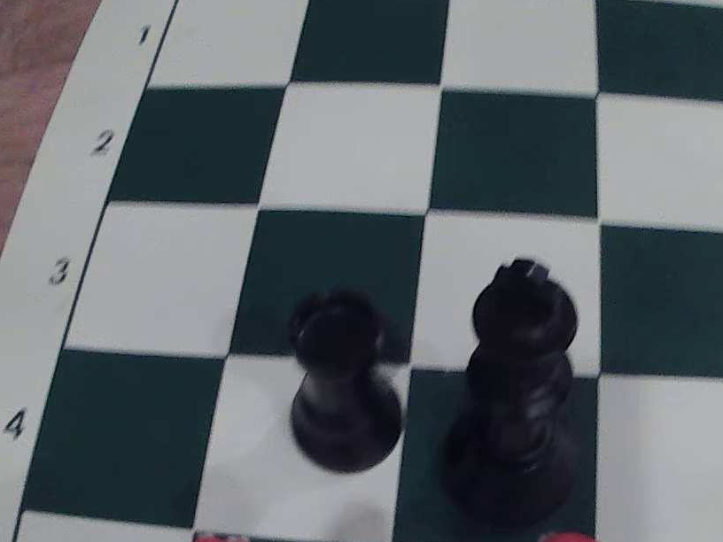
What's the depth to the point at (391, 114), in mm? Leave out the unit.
249
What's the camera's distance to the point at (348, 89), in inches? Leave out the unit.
10.0
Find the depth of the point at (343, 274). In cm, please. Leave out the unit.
22.5
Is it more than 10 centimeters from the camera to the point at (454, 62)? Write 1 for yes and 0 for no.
1
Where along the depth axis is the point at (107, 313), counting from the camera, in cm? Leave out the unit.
22.4
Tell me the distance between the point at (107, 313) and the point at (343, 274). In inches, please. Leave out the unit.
2.0
